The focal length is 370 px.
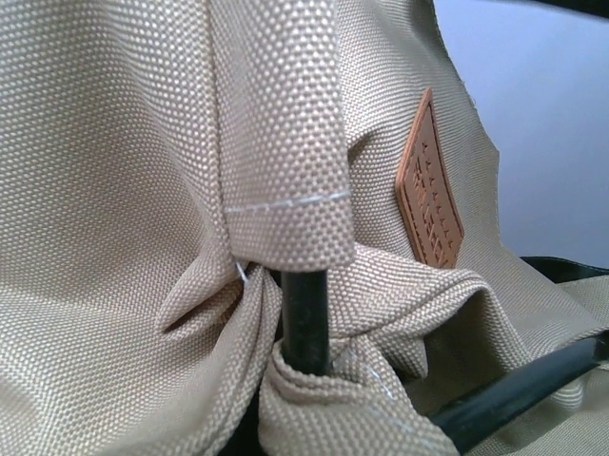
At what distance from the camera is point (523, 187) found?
0.565 meters

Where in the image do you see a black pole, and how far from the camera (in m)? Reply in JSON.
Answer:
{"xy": [304, 318], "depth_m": 0.066}

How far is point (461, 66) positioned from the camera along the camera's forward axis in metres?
0.560

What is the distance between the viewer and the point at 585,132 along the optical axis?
48.7cm

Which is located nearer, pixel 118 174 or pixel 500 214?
pixel 118 174

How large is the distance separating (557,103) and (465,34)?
0.528 feet

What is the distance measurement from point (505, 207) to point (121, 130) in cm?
62.5

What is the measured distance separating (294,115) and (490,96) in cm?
58.8

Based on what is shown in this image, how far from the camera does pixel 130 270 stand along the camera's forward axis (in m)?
0.104

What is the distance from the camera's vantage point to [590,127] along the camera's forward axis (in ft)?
1.583

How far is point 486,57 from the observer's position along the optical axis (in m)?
0.533

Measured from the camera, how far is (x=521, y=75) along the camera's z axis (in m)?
0.512

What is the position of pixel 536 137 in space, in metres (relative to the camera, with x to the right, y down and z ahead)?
(0.330, -0.133, 0.528)

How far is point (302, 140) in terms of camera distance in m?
0.062

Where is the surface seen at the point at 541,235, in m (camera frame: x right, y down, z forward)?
(0.366, 0.007, 0.573)

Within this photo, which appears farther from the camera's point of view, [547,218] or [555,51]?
[547,218]

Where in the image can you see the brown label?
(430, 195)

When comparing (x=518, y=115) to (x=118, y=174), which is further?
(x=518, y=115)

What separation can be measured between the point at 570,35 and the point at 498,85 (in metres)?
0.096
